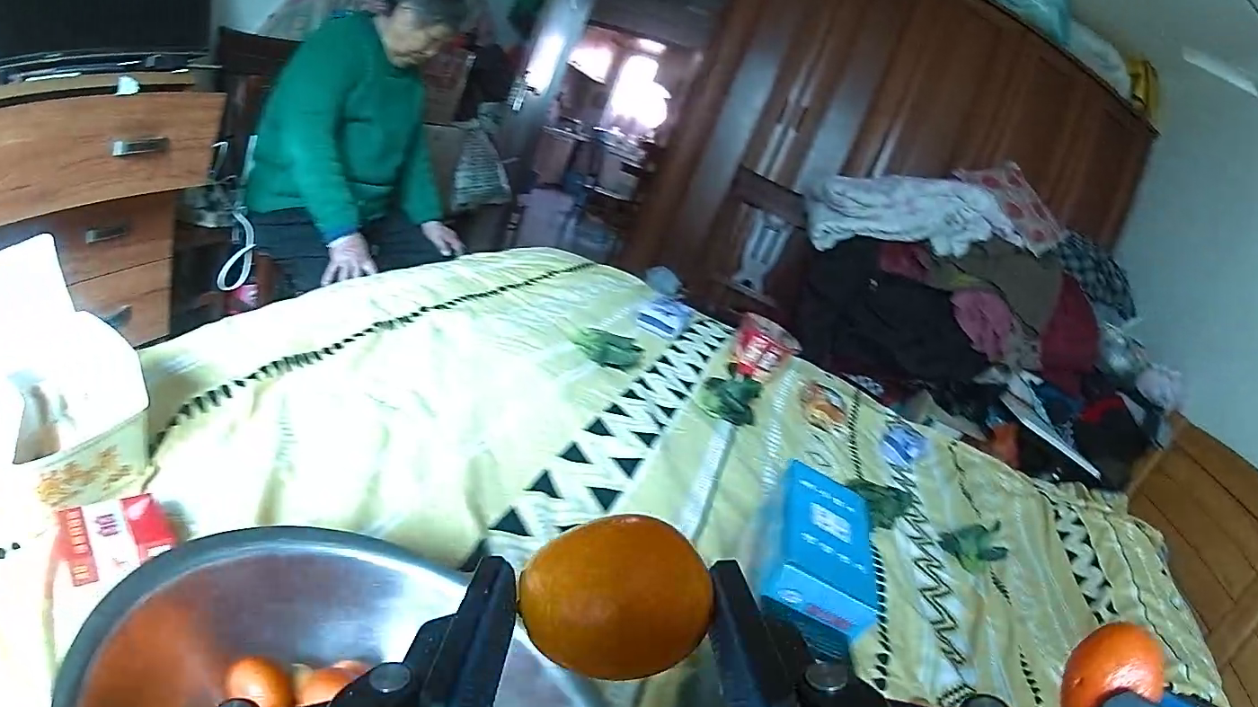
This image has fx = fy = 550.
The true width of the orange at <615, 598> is 37 mm.
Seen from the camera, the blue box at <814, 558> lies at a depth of 356 mm.
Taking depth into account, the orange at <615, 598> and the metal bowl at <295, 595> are 263 mm apart.
